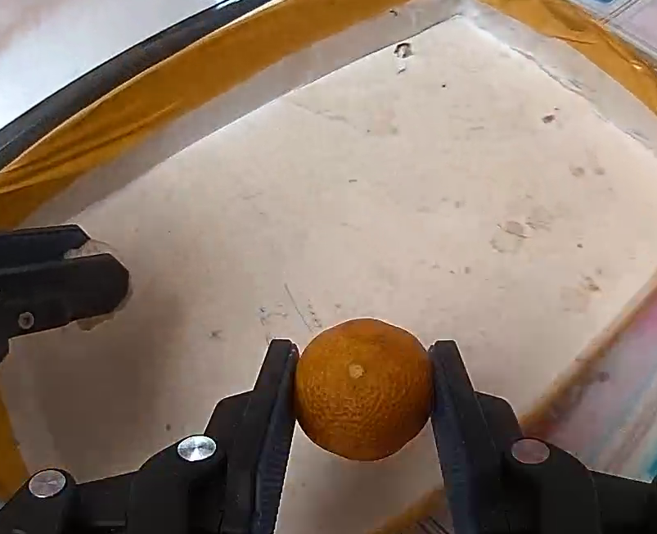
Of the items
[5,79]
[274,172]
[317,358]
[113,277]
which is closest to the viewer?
[317,358]

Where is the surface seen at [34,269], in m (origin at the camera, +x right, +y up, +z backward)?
(-0.082, -0.002, -0.124)

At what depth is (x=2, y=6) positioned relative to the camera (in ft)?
6.711

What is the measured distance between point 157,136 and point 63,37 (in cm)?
205.6

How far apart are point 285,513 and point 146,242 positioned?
12.3cm

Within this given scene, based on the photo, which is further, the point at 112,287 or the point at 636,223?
the point at 636,223

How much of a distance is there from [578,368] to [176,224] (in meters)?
0.163

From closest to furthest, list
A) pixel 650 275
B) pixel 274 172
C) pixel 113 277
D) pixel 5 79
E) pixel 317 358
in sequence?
1. pixel 317 358
2. pixel 113 277
3. pixel 650 275
4. pixel 274 172
5. pixel 5 79

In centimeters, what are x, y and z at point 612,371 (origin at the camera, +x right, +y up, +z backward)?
(10.3, -4.0, -16.1)

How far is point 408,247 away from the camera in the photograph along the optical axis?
19.4cm

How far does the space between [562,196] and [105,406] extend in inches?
7.95

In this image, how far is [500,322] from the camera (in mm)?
174

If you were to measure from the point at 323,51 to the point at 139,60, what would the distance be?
0.392ft

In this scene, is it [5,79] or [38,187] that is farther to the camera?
[5,79]

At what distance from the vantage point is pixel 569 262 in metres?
0.182

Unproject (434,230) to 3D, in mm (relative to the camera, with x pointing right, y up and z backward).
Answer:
(42, 14, -197)

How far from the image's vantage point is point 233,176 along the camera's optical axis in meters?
0.218

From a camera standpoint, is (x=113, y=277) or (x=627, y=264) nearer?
(x=113, y=277)

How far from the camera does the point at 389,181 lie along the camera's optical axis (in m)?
0.211

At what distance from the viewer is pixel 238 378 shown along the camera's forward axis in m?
0.172

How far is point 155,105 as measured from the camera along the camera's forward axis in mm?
204

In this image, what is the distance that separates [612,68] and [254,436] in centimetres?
22.3

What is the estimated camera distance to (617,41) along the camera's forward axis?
191 mm
